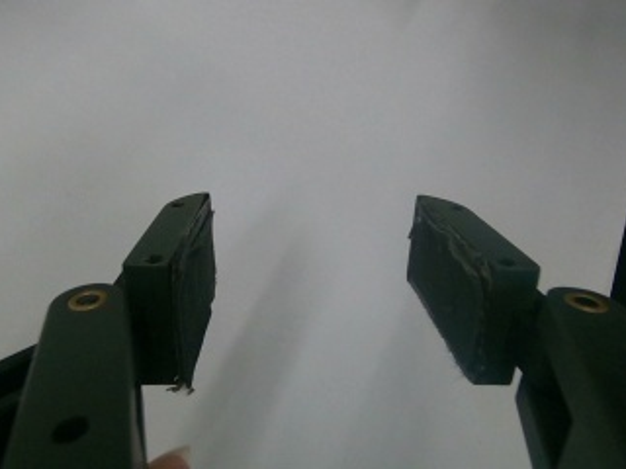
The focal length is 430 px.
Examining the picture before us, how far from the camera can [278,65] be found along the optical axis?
202 millimetres

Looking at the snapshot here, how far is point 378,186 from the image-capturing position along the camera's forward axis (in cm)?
18.7

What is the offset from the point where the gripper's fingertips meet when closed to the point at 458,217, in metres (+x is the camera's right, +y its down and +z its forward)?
(0.035, 0.001, -0.011)

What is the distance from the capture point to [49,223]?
155 mm

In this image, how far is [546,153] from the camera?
0.212 metres

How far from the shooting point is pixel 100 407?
5.2 cm

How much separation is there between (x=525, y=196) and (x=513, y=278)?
0.458 ft

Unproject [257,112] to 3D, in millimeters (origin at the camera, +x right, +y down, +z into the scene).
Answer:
(-25, -55, 190)

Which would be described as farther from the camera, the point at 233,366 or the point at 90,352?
the point at 233,366

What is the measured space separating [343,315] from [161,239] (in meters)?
0.094

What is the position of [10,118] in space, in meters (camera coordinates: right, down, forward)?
(-0.126, -0.048, 0.168)

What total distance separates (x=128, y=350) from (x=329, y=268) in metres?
0.113

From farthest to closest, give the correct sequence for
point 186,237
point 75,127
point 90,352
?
point 75,127 > point 186,237 > point 90,352

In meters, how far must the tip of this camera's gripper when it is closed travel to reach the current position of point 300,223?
0.066

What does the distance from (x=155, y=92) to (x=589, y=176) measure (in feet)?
0.680

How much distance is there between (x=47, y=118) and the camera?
0.171 m

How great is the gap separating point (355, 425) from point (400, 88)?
0.153m

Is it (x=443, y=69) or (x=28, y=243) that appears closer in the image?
(x=28, y=243)

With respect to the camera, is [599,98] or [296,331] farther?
[599,98]

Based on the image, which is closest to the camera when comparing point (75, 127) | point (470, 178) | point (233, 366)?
point (233, 366)

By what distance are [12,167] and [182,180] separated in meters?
0.067

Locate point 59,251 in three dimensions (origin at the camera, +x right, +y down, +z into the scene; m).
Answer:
(-0.095, 0.006, 0.152)

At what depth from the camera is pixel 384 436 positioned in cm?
15.0

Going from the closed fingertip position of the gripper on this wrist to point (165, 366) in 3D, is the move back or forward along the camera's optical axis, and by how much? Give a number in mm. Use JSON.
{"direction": "back", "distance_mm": 28}

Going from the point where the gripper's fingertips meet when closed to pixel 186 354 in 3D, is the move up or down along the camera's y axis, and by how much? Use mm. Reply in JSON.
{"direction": "down", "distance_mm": 29}

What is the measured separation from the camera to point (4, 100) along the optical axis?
0.170 metres

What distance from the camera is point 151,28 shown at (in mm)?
197
